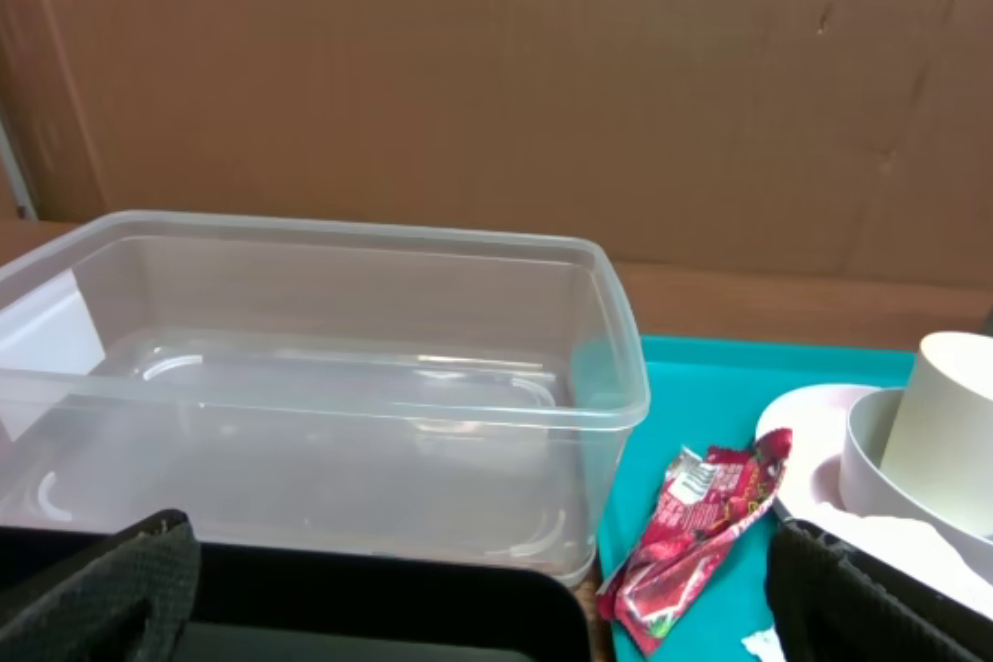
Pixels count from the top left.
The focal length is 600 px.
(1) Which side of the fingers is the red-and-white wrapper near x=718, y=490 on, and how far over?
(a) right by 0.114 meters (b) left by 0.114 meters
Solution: (a) right by 0.114 meters
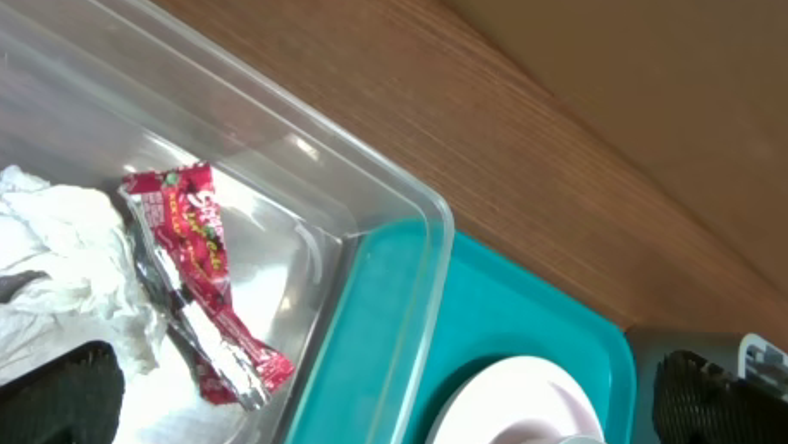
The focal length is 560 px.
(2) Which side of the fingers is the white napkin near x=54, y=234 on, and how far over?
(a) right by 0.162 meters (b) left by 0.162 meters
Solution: (b) left by 0.162 meters
